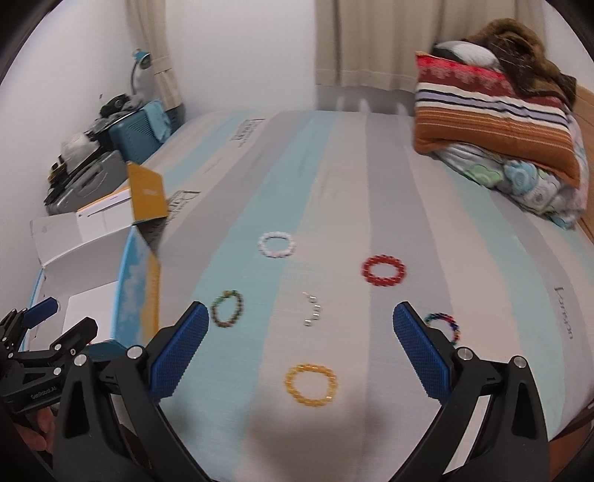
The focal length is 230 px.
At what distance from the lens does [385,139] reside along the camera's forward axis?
0.822 meters

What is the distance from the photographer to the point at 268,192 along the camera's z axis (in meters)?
0.600

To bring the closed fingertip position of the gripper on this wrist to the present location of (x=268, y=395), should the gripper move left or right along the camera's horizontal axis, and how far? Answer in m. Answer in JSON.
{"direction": "left", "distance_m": 0.046}

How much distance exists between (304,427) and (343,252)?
311 mm

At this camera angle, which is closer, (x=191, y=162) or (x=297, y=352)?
(x=297, y=352)

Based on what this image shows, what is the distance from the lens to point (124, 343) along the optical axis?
0.671ft

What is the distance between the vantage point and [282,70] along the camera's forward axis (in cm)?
96.0

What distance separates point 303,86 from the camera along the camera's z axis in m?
1.009

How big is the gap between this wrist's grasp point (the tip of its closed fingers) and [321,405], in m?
0.210

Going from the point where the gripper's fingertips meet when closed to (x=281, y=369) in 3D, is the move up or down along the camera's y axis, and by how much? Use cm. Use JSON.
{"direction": "down", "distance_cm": 14.2}

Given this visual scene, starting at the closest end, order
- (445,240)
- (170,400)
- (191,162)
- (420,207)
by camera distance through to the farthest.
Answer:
(170,400)
(445,240)
(420,207)
(191,162)

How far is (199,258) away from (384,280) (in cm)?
36.2

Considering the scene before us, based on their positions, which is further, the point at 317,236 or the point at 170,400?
the point at 317,236

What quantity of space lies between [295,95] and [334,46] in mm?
369

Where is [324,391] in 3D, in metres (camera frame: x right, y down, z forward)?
(0.030, 0.199, 0.253)

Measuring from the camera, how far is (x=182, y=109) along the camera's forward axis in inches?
45.85

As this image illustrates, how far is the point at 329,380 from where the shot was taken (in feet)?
0.865

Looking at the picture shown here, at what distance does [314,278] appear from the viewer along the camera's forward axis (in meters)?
0.391

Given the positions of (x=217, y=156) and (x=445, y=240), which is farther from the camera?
(x=217, y=156)

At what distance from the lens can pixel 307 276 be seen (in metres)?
0.396

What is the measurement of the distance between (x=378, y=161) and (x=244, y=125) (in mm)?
692

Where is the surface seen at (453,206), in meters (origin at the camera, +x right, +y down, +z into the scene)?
(0.420, -0.094, 0.526)

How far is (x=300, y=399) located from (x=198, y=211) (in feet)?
1.672

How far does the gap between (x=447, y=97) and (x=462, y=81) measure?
11.3cm

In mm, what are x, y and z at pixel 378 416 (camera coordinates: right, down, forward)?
(100, 229, 218)

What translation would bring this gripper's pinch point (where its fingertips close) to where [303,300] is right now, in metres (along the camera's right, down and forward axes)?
(0.001, 0.060, 0.232)

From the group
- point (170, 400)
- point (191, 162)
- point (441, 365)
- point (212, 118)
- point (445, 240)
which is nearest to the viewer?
point (441, 365)
